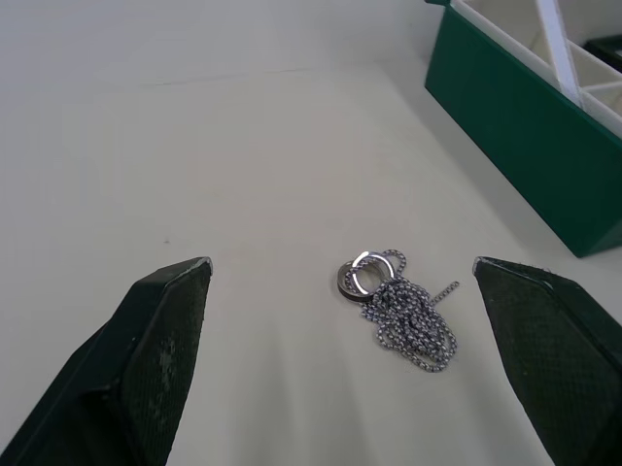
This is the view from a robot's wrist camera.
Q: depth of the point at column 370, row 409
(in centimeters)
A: ~14.2cm
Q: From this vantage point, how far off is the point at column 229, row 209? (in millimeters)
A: ~208mm
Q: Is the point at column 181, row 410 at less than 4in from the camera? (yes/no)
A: yes
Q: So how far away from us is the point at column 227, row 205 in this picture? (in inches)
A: ~8.2in
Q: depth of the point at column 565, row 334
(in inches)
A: ~2.6in
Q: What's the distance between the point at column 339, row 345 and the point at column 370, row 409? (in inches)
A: ~1.1in
